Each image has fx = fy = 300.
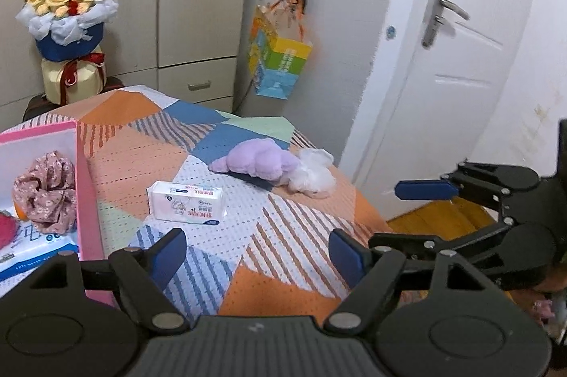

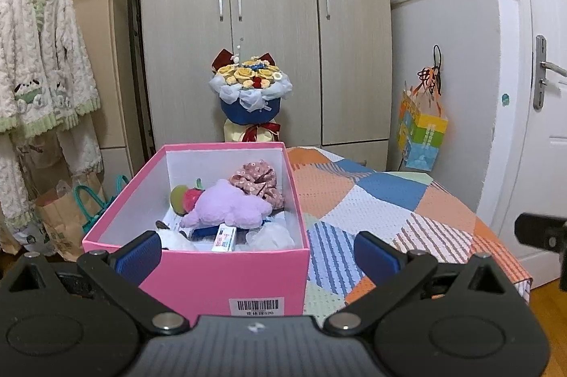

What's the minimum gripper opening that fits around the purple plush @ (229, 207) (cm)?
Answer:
10.3 centimetres
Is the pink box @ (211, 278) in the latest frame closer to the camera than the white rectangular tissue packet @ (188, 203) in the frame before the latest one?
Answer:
Yes
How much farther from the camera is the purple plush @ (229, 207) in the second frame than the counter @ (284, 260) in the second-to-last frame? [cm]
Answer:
7.1 centimetres
